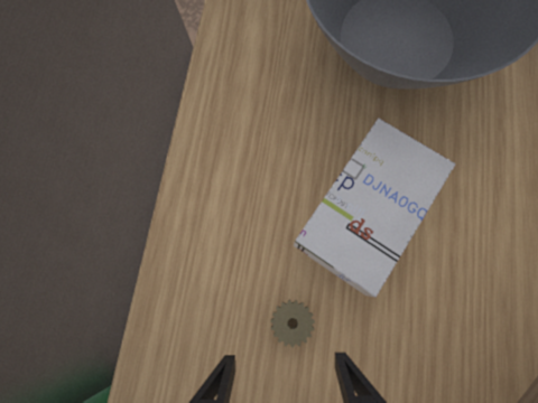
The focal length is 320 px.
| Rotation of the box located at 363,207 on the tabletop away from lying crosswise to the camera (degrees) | 55 degrees |
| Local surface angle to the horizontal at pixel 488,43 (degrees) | 59 degrees |
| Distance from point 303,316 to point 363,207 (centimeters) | 8.3 centimetres |
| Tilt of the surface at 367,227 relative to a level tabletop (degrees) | 0 degrees |
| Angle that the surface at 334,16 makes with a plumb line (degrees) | 33 degrees |
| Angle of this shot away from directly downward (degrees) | 14 degrees |
